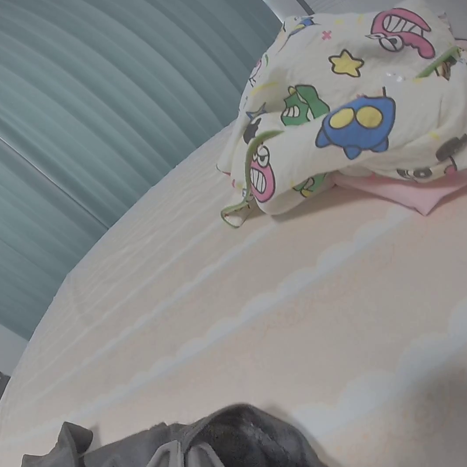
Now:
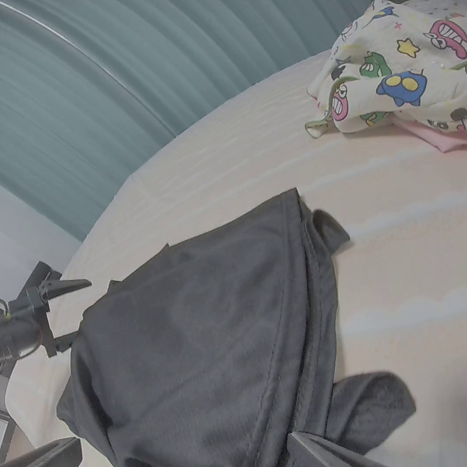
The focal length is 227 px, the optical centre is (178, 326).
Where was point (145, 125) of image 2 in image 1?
[78, 221]
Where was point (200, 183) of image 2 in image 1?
[116, 300]
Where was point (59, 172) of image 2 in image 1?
[1, 273]
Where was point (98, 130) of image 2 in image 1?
[34, 229]
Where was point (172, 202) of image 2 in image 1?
[90, 324]
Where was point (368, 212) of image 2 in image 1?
[340, 377]
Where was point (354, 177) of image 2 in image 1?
[303, 295]
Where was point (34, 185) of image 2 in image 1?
out of view
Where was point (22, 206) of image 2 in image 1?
out of view
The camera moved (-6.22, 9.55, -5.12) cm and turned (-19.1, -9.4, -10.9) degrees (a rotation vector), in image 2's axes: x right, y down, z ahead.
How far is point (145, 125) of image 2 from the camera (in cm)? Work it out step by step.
In image 1: (78, 221)
Lens distortion: too large to triangulate
Depth ≈ 122.4 cm
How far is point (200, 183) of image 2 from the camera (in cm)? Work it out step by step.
In image 1: (116, 300)
Lens distortion: too large to triangulate
Depth ≈ 37.3 cm
